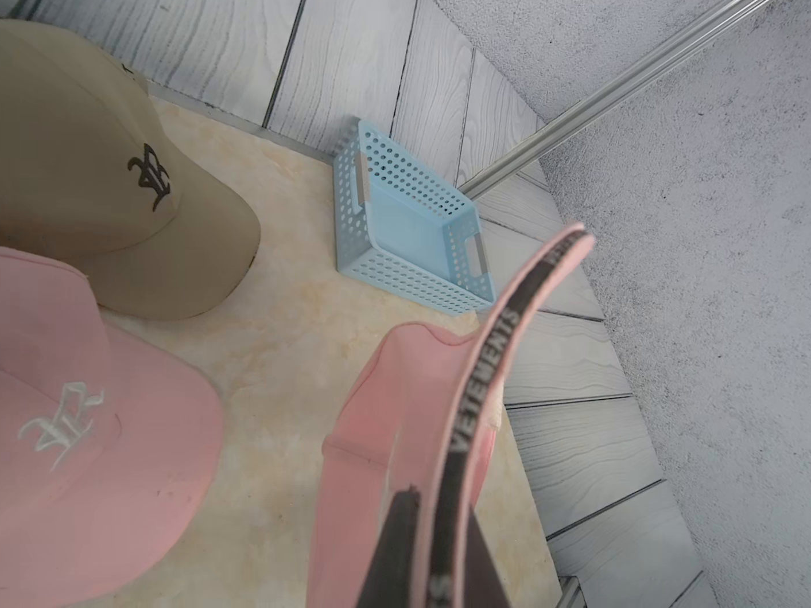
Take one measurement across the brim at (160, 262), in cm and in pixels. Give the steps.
Physical span ≈ 15.4 cm
Edges: (115, 310), (231, 189)
Span in the image = sqrt((231 - 115)^2 + (310 - 189)^2) = 168 px
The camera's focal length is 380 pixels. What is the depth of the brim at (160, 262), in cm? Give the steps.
Depth = focal length * physical span / span in the image = 380 * 15.4 / 168 = 34.8 cm
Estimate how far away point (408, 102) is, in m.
0.551
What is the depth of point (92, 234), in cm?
27.3
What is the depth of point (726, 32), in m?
0.574
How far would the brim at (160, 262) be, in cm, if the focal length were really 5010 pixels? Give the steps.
Depth = focal length * physical span / span in the image = 5010 * 15.4 / 168 = 459.2 cm
